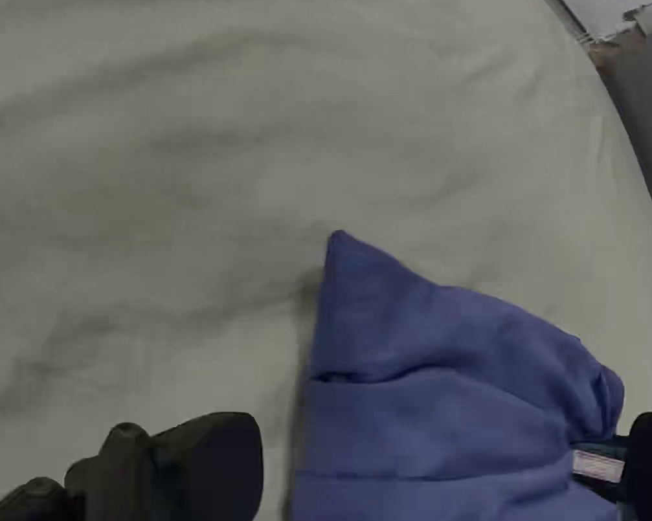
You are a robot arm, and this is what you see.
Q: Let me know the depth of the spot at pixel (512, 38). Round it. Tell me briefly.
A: Close to 48 cm.
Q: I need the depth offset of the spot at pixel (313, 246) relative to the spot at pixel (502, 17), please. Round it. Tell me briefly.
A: My estimate is -31 cm.
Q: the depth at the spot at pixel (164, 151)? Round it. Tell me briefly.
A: That's 16 cm.
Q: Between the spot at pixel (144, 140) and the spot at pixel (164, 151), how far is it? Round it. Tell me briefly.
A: 1 cm or so.
